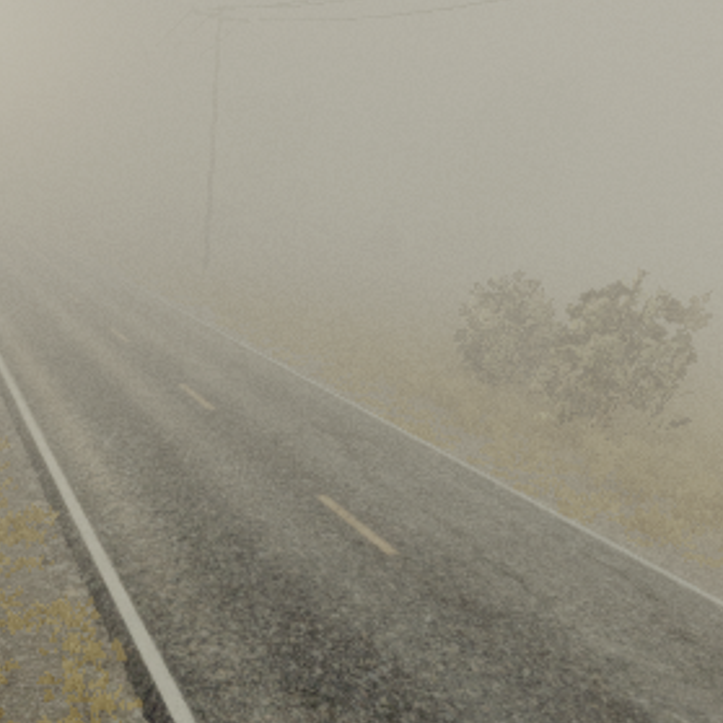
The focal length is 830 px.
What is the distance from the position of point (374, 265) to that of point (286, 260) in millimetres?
6047

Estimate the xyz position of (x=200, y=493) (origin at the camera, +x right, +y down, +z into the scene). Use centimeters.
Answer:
(-246, 202, 1229)

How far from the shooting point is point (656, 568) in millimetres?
11595

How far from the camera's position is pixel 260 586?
9.48 meters

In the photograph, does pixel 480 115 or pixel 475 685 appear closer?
pixel 475 685

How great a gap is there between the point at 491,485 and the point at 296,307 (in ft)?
71.2

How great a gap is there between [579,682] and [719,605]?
3.45 m

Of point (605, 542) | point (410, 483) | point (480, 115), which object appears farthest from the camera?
point (480, 115)

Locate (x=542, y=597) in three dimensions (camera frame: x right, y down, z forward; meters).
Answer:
(2.20, 2.91, 10.00)

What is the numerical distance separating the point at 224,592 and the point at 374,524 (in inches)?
120

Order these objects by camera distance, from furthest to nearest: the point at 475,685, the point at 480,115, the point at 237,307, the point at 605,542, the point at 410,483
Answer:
1. the point at 480,115
2. the point at 237,307
3. the point at 410,483
4. the point at 605,542
5. the point at 475,685

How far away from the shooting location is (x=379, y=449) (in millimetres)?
15672

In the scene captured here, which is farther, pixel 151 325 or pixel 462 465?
pixel 151 325

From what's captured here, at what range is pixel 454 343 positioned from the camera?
95.6 feet

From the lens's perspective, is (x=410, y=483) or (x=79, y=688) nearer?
(x=79, y=688)

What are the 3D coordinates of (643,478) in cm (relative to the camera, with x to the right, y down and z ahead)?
(504, 218, 1526)

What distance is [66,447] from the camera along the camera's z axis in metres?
14.0

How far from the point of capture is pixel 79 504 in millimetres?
11605

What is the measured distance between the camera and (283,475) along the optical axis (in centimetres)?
1344

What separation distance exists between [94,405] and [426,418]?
24.4ft

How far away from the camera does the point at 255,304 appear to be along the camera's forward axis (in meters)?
33.2

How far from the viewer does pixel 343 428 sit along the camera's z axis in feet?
55.3
